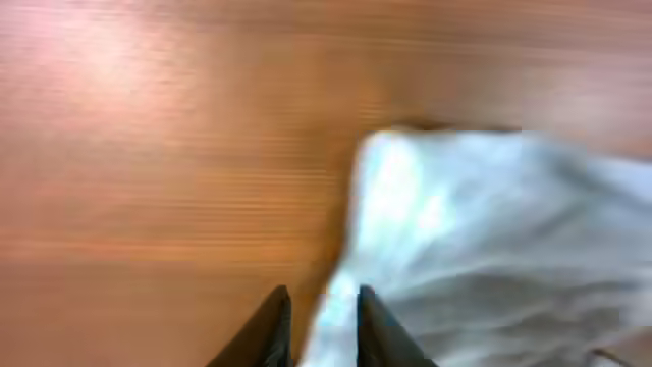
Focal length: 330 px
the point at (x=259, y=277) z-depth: 15.7 cm
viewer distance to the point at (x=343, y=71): 13.1 cm
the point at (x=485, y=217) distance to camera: 15.9 cm
